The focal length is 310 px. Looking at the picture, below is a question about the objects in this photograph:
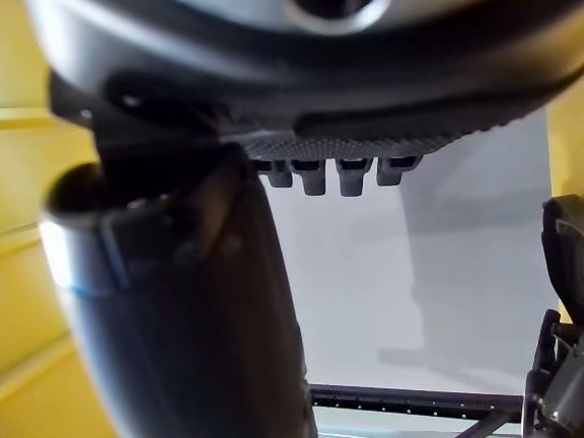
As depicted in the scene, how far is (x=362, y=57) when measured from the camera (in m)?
0.06

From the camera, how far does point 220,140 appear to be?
0.220 ft

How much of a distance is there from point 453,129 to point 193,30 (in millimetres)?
56

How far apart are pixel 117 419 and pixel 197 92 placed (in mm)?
67

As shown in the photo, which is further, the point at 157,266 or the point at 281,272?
the point at 281,272

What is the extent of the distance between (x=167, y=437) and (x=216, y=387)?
0.055ft

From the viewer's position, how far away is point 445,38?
5.3 cm

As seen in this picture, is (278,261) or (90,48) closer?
(90,48)

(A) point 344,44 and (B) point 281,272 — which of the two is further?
(B) point 281,272

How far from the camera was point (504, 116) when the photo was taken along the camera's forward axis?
2.53 inches

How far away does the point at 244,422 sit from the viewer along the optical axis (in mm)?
67

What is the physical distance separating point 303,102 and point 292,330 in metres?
0.05

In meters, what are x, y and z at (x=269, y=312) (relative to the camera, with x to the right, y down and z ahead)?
(-0.005, 0.020, 0.066)

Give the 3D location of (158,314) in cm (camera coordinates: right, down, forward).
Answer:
(-2.0, 1.5, 4.7)

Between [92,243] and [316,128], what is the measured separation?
1.80 inches

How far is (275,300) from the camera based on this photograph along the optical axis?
6.9 cm

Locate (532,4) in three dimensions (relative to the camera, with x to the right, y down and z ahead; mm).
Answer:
(40, -35, 48)

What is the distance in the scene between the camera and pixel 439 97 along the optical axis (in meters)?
0.06

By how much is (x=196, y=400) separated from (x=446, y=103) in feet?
0.26

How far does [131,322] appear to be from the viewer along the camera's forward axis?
0.05m

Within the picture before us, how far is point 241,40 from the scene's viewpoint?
0.05 meters
